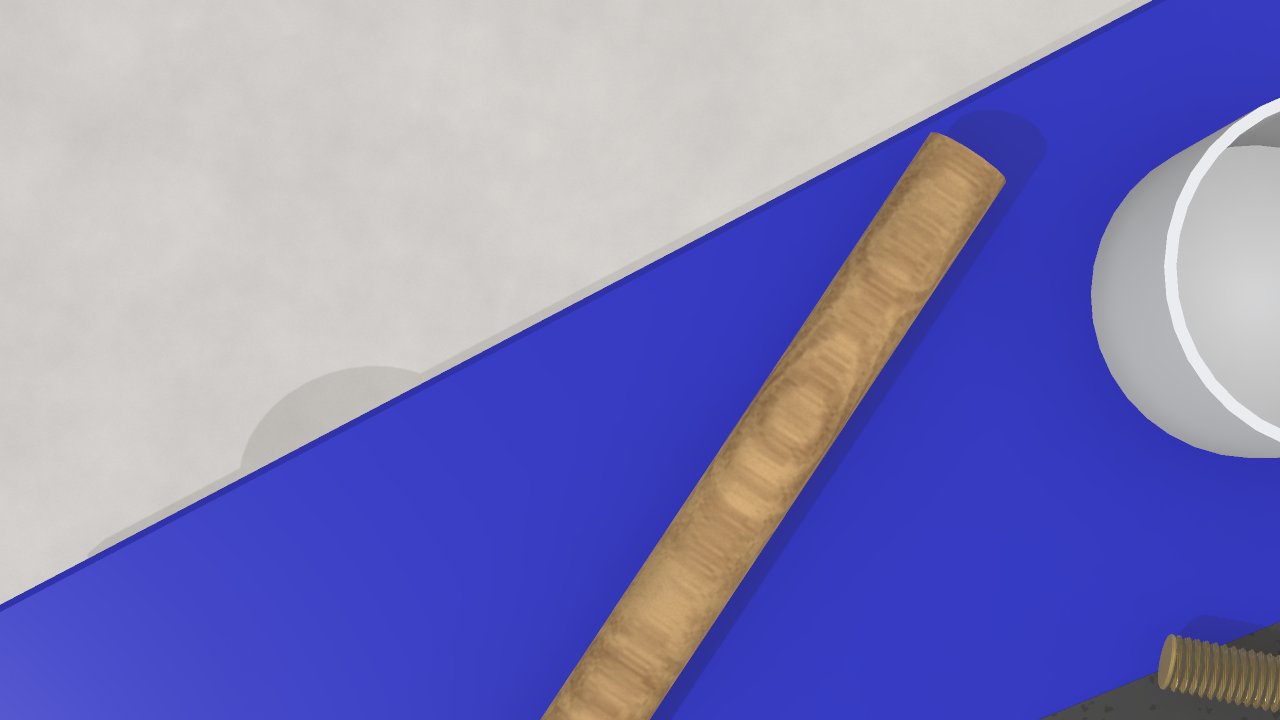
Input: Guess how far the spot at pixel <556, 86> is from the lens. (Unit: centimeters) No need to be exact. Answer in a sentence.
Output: Measured from the camera, the spot at pixel <556, 86> is 140cm away.
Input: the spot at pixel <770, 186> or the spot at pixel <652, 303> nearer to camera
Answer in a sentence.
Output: Looking at the spot at pixel <770, 186> and the spot at pixel <652, 303>, the camera sits closer to the spot at pixel <652, 303>.
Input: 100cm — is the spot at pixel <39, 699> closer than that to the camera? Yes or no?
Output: yes
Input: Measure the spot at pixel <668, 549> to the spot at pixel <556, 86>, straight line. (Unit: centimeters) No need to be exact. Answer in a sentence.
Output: The Euclidean distance from the spot at pixel <668, 549> to the spot at pixel <556, 86> measures 69cm.
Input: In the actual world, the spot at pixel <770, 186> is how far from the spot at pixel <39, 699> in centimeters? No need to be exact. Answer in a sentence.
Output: In the real scene, the spot at pixel <770, 186> and the spot at pixel <39, 699> are separated by 71cm, point to point.
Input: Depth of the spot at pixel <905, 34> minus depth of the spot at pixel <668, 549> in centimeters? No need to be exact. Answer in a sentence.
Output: The distance from the camera to the spot at pixel <905, 34> exceeds that to the spot at pixel <668, 549> by 66cm.
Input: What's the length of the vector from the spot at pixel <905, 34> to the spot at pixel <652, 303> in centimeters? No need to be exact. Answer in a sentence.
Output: As the crow flies, the spot at pixel <905, 34> to the spot at pixel <652, 303> is 67cm.
